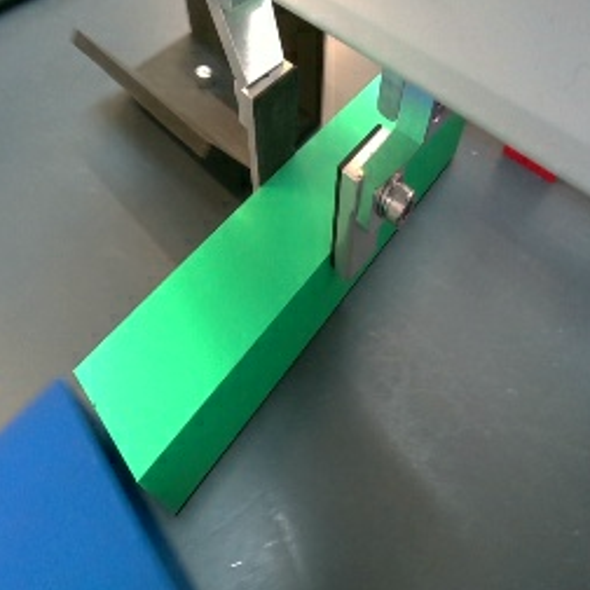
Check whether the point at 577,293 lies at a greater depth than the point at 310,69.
no
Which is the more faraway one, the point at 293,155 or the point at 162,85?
the point at 162,85
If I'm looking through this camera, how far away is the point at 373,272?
around 17.7 centimeters
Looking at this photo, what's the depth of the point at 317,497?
around 13.3 centimeters
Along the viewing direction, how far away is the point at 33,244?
around 18.6 centimeters
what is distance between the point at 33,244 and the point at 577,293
around 26.8 centimeters
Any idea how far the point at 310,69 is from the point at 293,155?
around 6.0 centimeters
